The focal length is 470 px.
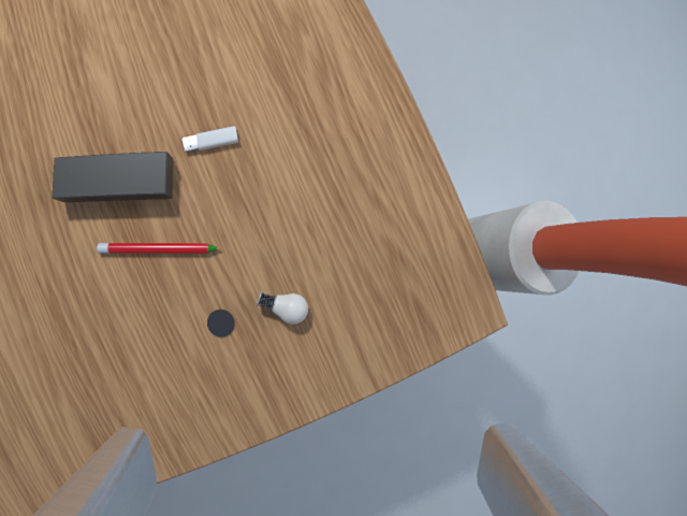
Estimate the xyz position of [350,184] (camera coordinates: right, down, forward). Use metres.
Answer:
(0.006, -0.064, 0.405)

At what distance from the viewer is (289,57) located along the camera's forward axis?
1.308 ft

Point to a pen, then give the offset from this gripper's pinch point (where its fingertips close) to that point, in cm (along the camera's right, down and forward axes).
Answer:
(156,248), offset (-15.1, -4.9, 28.1)

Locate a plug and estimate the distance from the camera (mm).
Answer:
[210,139], 377 mm

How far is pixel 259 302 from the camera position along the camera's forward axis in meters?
0.374

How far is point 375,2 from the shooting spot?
1100 millimetres

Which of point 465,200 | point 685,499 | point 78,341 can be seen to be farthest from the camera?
point 685,499

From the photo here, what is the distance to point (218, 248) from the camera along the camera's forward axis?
380mm

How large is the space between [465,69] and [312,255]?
0.952m

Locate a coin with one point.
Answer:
(220, 323)

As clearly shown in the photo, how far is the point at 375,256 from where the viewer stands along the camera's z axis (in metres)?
0.407

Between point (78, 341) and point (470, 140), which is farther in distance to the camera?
point (470, 140)

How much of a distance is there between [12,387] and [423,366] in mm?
389

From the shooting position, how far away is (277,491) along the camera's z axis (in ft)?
3.388

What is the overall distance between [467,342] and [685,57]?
5.455ft

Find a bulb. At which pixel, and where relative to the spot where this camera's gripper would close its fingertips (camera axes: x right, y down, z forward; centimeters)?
(286, 306), offset (-4.1, -0.2, 28.3)

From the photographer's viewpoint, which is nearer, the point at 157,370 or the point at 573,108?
the point at 157,370

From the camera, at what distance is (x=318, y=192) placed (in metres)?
0.400

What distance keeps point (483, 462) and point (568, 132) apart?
4.304 ft

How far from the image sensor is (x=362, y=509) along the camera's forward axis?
1065 mm

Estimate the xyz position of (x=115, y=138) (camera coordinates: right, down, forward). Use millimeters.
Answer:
(-203, -107, 372)

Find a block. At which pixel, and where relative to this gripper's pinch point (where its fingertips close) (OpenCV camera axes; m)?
[113,177], offset (-0.182, -0.107, 0.257)
